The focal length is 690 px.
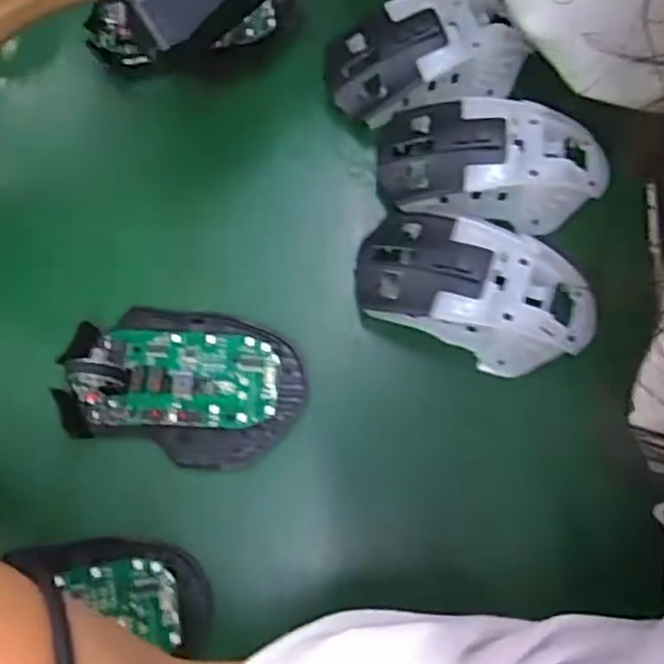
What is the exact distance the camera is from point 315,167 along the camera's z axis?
1.453 ft

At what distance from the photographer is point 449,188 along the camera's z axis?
0.335 meters

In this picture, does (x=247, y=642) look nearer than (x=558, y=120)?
Yes

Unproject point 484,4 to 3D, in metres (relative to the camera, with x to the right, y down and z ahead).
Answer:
(0.081, -0.175, 0.366)

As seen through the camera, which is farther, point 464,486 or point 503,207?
point 464,486

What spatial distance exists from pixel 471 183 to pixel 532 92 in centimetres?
8.4

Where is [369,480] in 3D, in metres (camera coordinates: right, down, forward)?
(0.021, 0.084, 0.390)

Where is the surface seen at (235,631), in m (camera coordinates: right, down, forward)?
(-0.044, 0.136, 0.311)

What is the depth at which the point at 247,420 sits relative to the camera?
0.320 m

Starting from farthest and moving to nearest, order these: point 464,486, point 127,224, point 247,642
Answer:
point 127,224 > point 464,486 > point 247,642

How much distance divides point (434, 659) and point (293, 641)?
4.1 cm

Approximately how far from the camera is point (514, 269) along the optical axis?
12.43 inches

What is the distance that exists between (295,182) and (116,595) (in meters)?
0.268

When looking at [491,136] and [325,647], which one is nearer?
[325,647]

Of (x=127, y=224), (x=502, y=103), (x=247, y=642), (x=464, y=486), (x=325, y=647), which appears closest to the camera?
(x=325, y=647)

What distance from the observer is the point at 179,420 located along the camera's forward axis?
0.320m

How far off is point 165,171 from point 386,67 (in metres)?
0.158

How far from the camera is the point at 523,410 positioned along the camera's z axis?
1.330ft

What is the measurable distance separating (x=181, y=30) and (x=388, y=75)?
0.365 ft

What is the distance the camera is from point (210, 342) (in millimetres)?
332

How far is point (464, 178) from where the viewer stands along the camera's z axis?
0.332 meters

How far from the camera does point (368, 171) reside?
0.364 m

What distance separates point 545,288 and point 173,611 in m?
0.221
